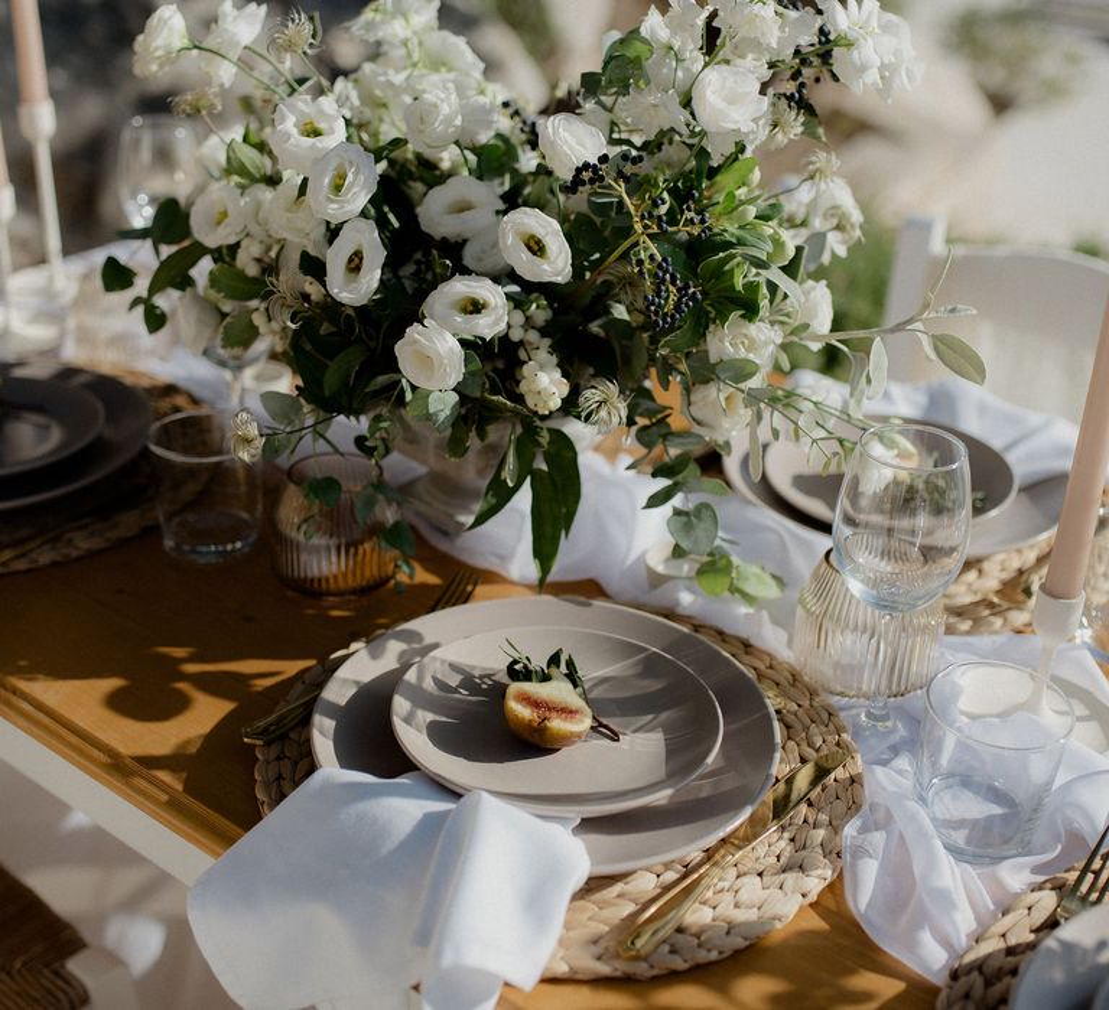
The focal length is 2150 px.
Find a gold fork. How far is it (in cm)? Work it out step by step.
Position in the image: (308, 700)
Edges: (244, 740), (478, 576)
Size in pixels = sqrt((478 - 244)^2 + (740 - 576)^2) = 286 px
Physical size: about 17.4 cm
Distance from the camera = focal length * physical size / size in pixels = 2150 * 17.4 / 286 = 130.8 cm
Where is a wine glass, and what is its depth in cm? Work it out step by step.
Position in the image: (898, 540)
Edges: (870, 751), (916, 424)
Size in pixels = sqrt((916 - 870)^2 + (751 - 424)^2) = 330 px
Physical size: about 19.7 cm
Distance from the camera = focal length * physical size / size in pixels = 2150 * 19.7 / 330 = 128.3 cm
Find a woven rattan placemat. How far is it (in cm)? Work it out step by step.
Position in the image: (620, 895)
Edges: (264, 813), (836, 847)
Size in pixels = sqrt((836 - 264)^2 + (847 - 813)^2) = 573 px
Physical size: about 32.1 cm
Distance from the camera = focal length * physical size / size in pixels = 2150 * 32.1 / 573 = 120.4 cm
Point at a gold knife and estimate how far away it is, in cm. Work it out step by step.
Position in the image: (724, 854)
Edges: (620, 953), (845, 751)
Size in pixels = sqrt((845 - 620)^2 + (953 - 751)^2) = 302 px
Physical size: about 16.9 cm
Distance from the camera = focal length * physical size / size in pixels = 2150 * 16.9 / 302 = 120.3 cm
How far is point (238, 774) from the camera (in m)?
1.30
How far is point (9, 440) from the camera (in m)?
1.62
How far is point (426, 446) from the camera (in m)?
1.47
